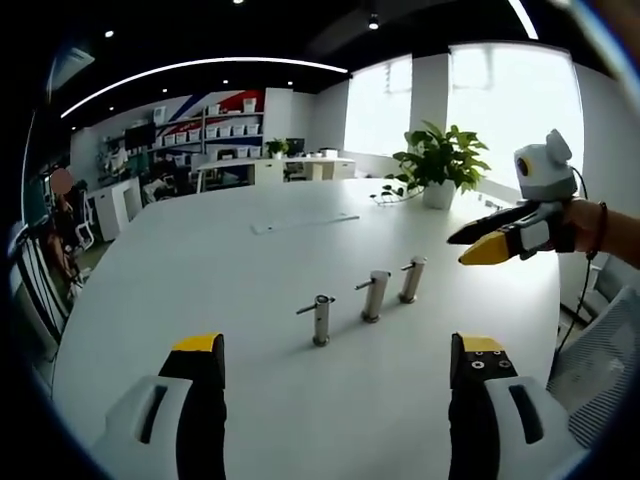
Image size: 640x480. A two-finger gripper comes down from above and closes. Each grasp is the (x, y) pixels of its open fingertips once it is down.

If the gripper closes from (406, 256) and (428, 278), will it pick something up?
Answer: No

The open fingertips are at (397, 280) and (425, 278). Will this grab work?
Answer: Yes

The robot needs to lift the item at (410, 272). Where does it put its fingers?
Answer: [[393, 282], [428, 276]]

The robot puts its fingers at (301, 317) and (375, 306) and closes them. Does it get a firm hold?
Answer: No

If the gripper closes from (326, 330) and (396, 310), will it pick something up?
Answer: No

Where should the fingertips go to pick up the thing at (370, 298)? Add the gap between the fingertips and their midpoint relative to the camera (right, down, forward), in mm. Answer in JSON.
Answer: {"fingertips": [[359, 283], [388, 313]], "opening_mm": 60, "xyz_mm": [45, 62, 234]}

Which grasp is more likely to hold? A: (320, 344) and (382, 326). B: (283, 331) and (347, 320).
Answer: B

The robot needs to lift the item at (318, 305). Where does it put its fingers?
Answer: [[306, 315], [335, 331]]

